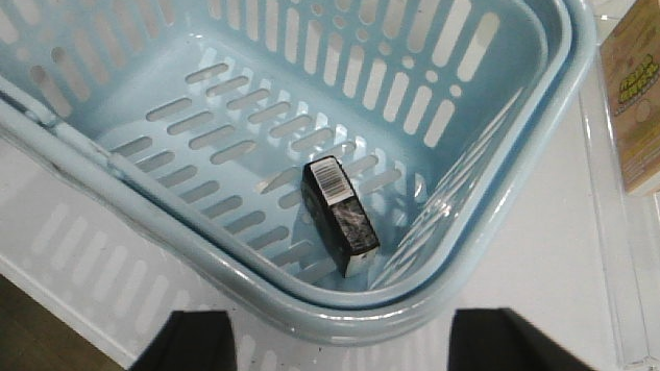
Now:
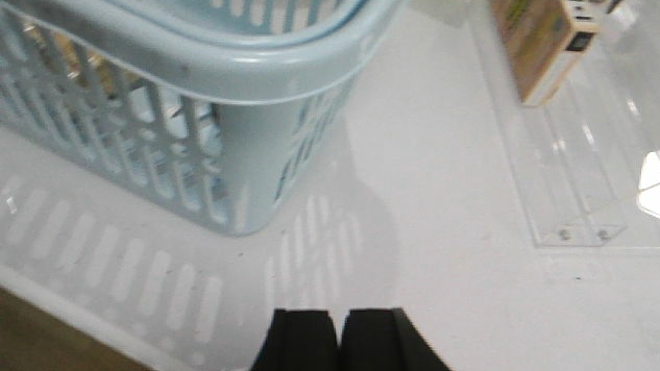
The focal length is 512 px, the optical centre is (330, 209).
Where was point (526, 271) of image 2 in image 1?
out of view
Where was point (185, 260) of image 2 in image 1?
[269, 348]
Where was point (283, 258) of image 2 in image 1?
[358, 354]
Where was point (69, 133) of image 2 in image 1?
hidden
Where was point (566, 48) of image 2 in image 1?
out of view
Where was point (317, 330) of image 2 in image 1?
on the gripper
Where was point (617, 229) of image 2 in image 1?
out of view
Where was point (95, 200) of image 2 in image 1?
[193, 279]
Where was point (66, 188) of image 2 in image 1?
[168, 264]
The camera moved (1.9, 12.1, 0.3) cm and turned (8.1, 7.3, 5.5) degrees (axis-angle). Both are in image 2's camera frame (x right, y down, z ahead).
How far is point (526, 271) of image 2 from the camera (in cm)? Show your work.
Match in image 1: out of view, so can't triangulate
Depth by eye ≈ 37.0 cm
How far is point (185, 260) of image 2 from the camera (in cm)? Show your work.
Match in image 1: (269, 348)
Lens distortion: small
With the camera's turn undone = (269, 348) rotated by (-8.1, -7.3, -5.5) degrees = (215, 443)
Shift in y = 443 - 260 = 183 px
Pixels from centre = 443 - 209 = 234 px
Depth = (focal length * move down - pixels from centre * move ahead) / shift = (512 * 12.1 - 234 * 0.3) / 183 = (6195.2 - 70.2) / 183 = 6125 / 183 = 33.5 cm
